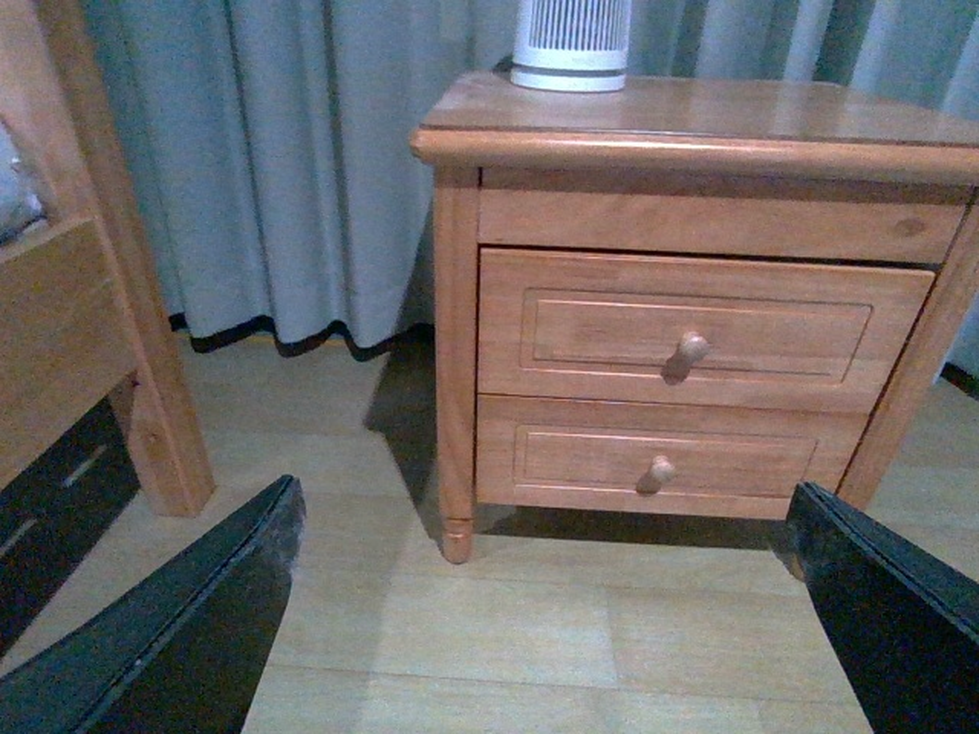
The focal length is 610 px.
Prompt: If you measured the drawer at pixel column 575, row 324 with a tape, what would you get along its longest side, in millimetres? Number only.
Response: 354

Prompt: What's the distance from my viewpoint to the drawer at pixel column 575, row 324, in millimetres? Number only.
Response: 518

